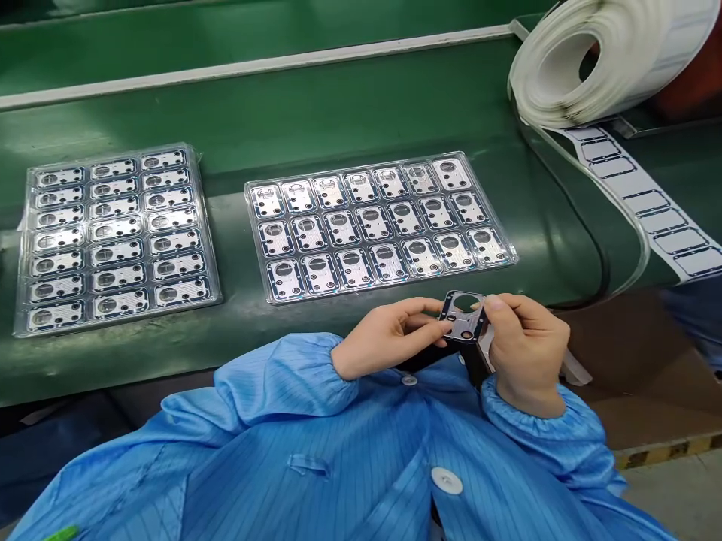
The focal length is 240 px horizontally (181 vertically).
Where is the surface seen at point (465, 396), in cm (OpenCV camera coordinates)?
(14.9, 24.0, 35.5)

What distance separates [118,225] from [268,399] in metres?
0.344

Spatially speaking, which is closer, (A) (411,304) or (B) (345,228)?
(A) (411,304)

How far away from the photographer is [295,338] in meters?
0.237

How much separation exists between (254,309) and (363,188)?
262 millimetres

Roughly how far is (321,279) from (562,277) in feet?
1.042

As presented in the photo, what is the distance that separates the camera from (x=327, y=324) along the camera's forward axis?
0.952 ft

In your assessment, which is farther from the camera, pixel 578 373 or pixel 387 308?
pixel 578 373

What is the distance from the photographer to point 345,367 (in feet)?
0.667

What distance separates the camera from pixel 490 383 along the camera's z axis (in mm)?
286

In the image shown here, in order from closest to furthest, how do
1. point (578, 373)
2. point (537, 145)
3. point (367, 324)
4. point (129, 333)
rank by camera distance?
point (367, 324) < point (129, 333) < point (537, 145) < point (578, 373)

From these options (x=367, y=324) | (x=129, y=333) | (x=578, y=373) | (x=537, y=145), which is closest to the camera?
(x=367, y=324)

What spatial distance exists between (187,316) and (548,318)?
379 millimetres

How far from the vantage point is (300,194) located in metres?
0.330

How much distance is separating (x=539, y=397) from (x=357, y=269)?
236 millimetres

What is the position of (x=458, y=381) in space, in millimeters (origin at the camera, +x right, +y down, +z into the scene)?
(148, 227, 378)

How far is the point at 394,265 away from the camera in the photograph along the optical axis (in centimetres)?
31.0

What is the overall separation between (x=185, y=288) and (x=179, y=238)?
0.294ft

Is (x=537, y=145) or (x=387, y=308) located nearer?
(x=387, y=308)

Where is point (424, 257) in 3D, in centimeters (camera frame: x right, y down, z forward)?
(8.0, -2.3, 31.5)

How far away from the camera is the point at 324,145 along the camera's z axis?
0.388 m

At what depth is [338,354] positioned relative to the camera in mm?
211

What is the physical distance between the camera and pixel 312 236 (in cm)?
31.4
